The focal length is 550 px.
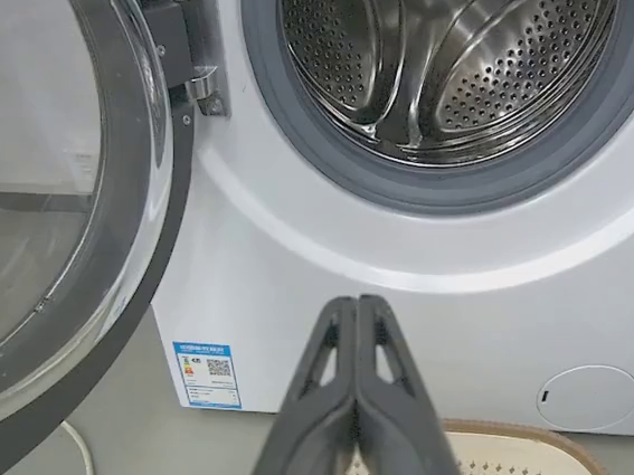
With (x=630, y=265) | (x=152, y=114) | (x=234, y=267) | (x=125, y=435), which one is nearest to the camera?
(x=152, y=114)

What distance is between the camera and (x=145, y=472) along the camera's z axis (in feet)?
2.125

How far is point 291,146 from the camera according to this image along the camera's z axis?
51.3 centimetres

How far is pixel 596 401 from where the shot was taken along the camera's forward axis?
58.4 cm

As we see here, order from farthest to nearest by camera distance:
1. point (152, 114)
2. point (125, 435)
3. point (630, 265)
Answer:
point (125, 435)
point (630, 265)
point (152, 114)

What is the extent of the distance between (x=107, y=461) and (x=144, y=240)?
446mm

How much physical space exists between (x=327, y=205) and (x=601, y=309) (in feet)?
0.957

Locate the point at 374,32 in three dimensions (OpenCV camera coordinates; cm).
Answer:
(8.1, -29.1, 79.6)

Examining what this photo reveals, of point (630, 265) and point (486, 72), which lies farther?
point (486, 72)

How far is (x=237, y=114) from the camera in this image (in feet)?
1.655

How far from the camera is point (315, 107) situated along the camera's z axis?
51.2cm

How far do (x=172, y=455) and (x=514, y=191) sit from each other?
50.2 centimetres

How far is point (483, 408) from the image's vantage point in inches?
24.14

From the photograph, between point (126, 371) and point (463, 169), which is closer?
point (463, 169)

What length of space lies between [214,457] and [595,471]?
0.430 metres

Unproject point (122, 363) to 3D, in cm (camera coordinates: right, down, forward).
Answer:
(-28.3, 18.5, 81.3)

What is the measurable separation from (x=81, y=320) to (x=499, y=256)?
1.220 feet

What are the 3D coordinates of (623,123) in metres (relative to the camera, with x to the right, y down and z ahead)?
(0.261, -0.099, 0.451)

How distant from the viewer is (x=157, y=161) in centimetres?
33.3

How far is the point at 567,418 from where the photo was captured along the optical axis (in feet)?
1.980

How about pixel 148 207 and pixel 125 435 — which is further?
pixel 125 435

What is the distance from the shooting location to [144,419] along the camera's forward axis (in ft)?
2.358

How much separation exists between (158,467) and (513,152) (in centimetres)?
53.6
